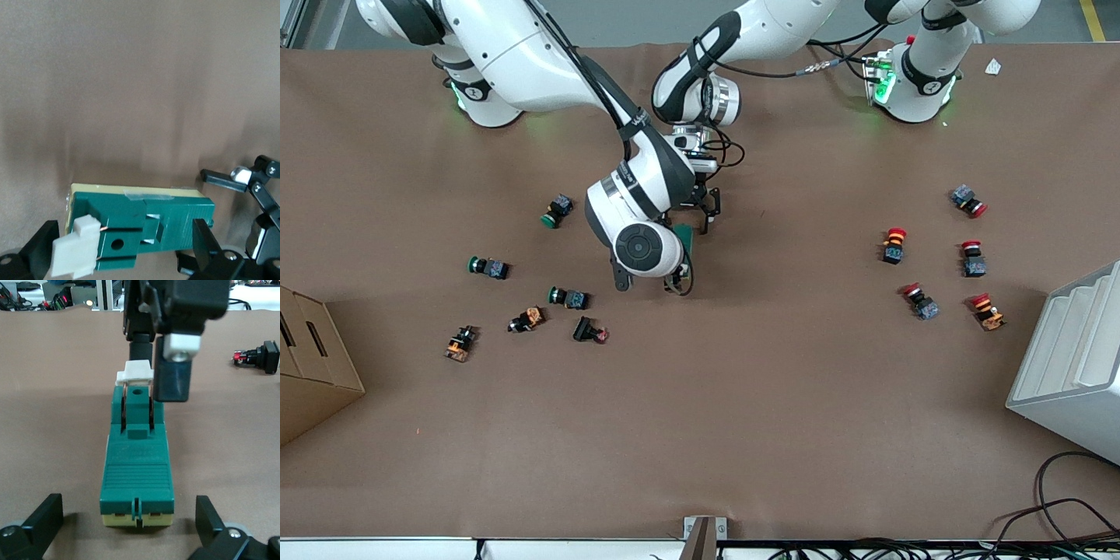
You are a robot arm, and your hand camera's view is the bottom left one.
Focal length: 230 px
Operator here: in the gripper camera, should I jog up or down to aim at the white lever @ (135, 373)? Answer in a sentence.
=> Shift up.
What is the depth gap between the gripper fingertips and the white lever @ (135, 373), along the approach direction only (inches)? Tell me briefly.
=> Around 1.7 inches forward.
